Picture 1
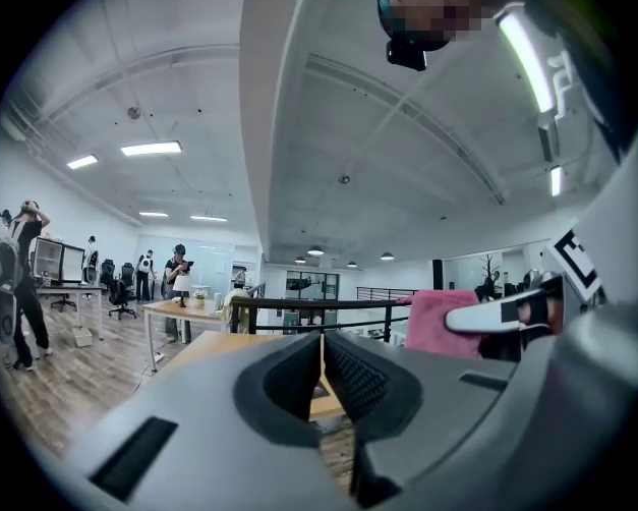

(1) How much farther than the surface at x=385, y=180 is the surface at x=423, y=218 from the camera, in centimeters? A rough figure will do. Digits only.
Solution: 124
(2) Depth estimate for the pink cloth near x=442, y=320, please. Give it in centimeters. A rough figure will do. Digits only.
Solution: 14
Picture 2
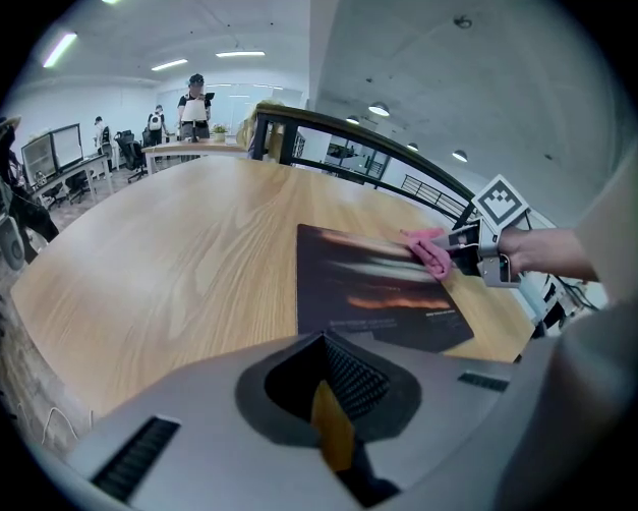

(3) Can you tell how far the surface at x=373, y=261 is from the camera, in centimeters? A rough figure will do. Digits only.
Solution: 21
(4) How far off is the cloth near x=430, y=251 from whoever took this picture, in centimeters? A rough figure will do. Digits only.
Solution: 25
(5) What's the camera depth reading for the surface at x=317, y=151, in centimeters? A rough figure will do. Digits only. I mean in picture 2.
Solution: 511
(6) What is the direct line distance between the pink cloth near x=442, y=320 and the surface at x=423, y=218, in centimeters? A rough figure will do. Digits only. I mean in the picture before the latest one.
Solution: 536
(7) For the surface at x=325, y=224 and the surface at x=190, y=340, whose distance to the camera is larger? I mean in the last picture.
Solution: surface at x=325, y=224
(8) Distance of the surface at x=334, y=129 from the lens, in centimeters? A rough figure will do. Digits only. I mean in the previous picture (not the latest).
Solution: 201
